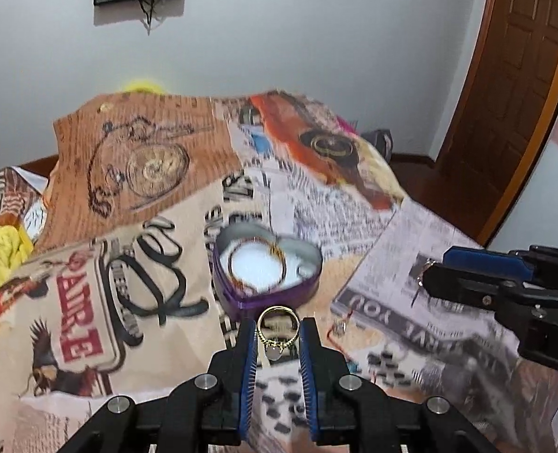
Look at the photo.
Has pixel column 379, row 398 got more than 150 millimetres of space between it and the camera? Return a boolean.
False

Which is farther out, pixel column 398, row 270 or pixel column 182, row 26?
Looks like pixel column 182, row 26.

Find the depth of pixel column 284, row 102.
The camera is 774 millimetres from pixel column 284, row 102.

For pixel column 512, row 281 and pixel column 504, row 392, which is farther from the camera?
Pixel column 504, row 392 is the farther one.

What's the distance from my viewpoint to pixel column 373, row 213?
380 millimetres or so.

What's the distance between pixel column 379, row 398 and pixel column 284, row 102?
Somewhere around 815 millimetres.

